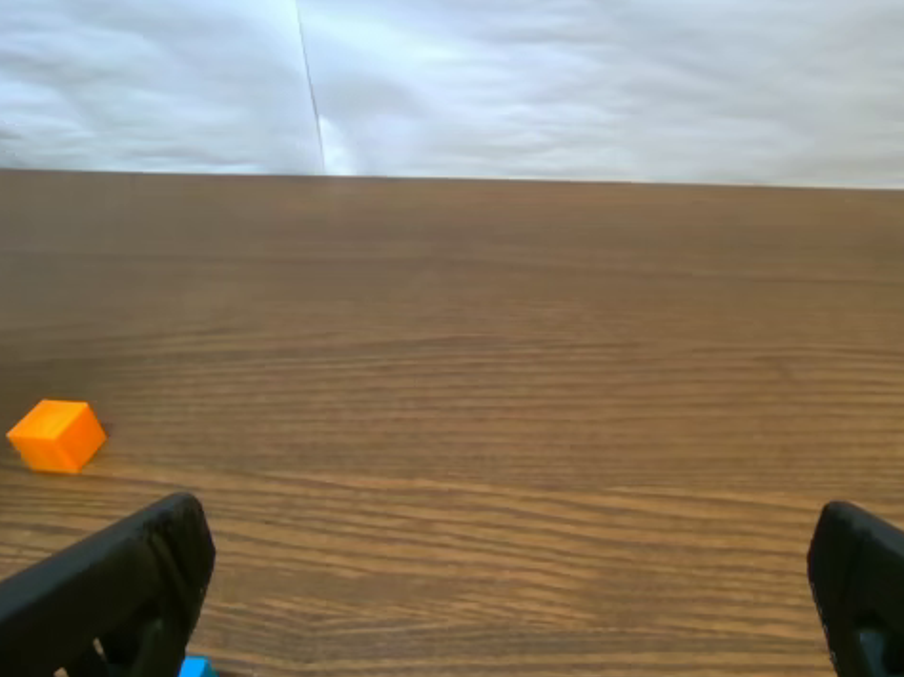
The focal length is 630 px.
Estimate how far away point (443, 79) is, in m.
0.567
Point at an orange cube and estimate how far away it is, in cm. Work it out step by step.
Location: (58, 437)
Edge pixels: (28, 465), (90, 408)
Apparent size = sqrt((90 - 28)^2 + (465 - 408)^2) = 84 px
Real size ≈ 4.0 cm
Distance from the camera = focal length * real size / apparent size = 630 * 4.0 / 84 = 30.0 cm
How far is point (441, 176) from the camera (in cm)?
62.7
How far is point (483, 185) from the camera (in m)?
0.611
